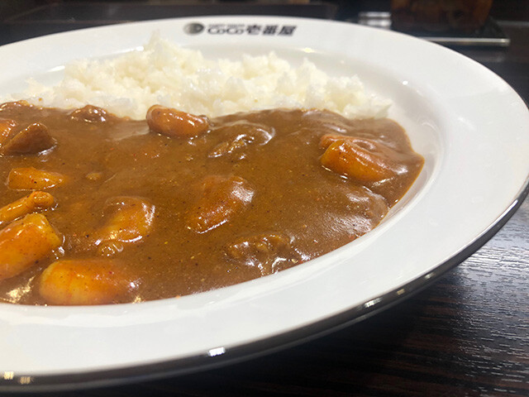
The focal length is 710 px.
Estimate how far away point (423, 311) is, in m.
0.276
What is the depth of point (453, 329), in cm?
27.0
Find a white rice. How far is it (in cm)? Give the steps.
Position in the image: (202, 84)
Opposite edges: (30, 81), (387, 101)
Span in the image = √((387 − 30)² + (101 − 81)²) = 358 px
True span ≈ 19.8 cm
Distance = focal length × true span / span in the image = 710 × 19.8 / 358 = 39.3 cm
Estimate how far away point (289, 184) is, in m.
0.303
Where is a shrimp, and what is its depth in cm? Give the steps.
Position in the image: (87, 282)
Opposite edges: (38, 283), (139, 282)
Span in the image = √((139 − 38)² + (283 − 282)²) = 101 px
True span ≈ 3.7 cm
Distance = focal length × true span / span in the image = 710 × 3.7 / 101 = 26.0 cm
